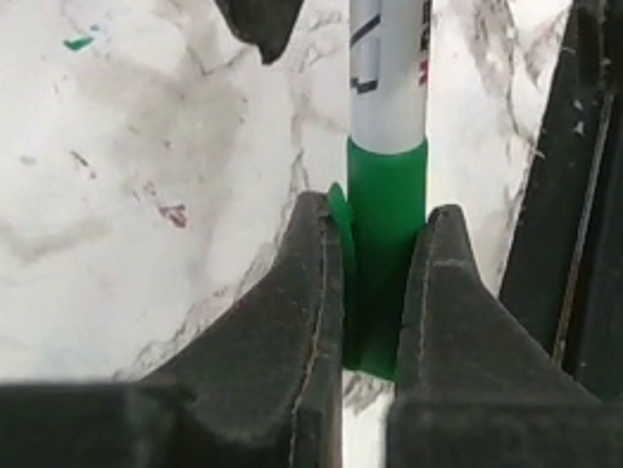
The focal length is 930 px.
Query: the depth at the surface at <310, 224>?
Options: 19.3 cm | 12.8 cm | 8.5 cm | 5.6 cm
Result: 12.8 cm
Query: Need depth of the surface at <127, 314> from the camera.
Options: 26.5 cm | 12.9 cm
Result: 26.5 cm
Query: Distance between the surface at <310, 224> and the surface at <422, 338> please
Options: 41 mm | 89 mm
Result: 41 mm
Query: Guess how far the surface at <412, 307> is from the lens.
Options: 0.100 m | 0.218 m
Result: 0.100 m
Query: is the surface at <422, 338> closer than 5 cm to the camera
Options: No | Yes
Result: No
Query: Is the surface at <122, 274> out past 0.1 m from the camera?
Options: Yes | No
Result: Yes
